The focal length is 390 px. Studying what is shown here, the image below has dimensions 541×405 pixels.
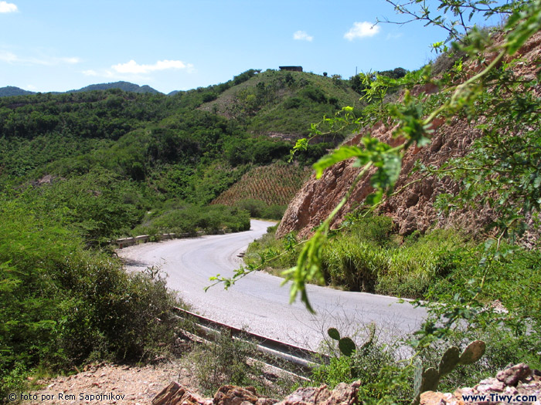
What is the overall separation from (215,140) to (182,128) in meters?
7.24

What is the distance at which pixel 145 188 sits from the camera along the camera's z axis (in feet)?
185

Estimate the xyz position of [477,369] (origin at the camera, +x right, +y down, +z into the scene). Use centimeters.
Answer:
(183, 147, 341)

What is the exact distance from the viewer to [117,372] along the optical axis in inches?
199

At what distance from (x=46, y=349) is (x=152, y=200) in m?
49.0

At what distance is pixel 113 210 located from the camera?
1512 centimetres

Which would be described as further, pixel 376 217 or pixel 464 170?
pixel 376 217

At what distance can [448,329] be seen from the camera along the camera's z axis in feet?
5.19

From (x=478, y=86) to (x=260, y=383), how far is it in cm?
429

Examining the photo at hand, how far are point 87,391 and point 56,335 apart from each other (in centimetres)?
128

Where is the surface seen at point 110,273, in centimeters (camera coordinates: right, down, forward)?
(-249, 110, 601)

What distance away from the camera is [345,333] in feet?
17.7

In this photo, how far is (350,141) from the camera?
42.3 feet

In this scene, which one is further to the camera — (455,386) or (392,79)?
(455,386)

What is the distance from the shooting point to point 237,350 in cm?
486

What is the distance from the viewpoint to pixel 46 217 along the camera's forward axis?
839 cm

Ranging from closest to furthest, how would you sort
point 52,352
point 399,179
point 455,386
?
point 455,386 < point 52,352 < point 399,179

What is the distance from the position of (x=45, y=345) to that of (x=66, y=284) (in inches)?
38.9

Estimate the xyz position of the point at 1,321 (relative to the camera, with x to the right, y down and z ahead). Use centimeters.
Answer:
(-309, 136, 443)

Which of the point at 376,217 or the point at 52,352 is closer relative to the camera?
the point at 52,352

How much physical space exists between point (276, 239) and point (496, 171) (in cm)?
1544

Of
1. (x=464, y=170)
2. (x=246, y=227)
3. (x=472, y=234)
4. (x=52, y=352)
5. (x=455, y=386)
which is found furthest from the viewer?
(x=246, y=227)

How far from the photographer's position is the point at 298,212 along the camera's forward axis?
1644cm
